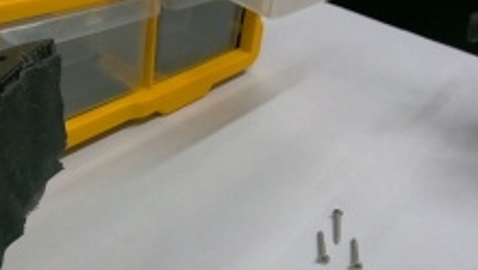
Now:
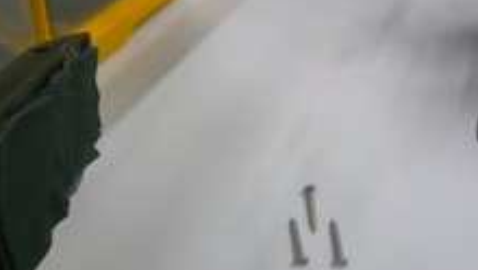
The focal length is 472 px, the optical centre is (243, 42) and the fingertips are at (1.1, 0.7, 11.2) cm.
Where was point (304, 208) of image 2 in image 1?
[331, 226]
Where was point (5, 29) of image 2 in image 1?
[121, 68]
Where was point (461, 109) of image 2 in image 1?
out of view
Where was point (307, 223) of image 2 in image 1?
[332, 236]
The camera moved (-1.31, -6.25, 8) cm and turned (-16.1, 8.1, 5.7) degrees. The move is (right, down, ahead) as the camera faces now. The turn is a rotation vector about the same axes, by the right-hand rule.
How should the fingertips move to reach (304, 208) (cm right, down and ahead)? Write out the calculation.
Match in image 1: (331, 226)
Lens distortion: small
With the camera's turn undone = (331, 226) rotated by (16.1, -8.1, -5.7) degrees = (270, 78)
Disparity in y = 78 - 208 = -130 px
Pixels from centre = 78 - 42 = 36 px
Depth = (focal length × move down - pixels from centre × move ahead) / disparity = (472 × (-6.25) - 36 × 8) / (-130) = (-2950 - 288) / (-130) = -3238 / (-130) = 24.9 cm
Right of the camera = (x - centre x) × depth / focal length = (304 - 243) × 24.9 / 472 = 3.2 cm
Down from the camera = (y - centre y) × depth / focal length = (208 - 42) × 24.9 / 472 = 8.8 cm
From the fingertips = (right, down, depth) - fingertips = (3.2, 8.8, 24.9) - (1.1, 0.7, 11.2) = (2.1, 8.1, 13.7) cm
Between the fingers? no
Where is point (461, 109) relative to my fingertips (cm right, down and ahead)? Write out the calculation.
Match in image 1: out of view, so can't triangulate
Depth by eye ≈ 32.4 cm
Right of the camera = (x - centre x) × depth / focal length = (461 - 243) × 32.4 / 472 = 15.0 cm
Down from the camera = (y - centre y) × depth / focal length = (109 - 42) × 32.4 / 472 = 4.6 cm
From the fingertips = (right, down, depth) - fingertips = (15.0, 4.6, 32.4) - (1.1, 0.7, 11.2) = (13.9, 3.9, 21.2) cm
Between the fingers? no
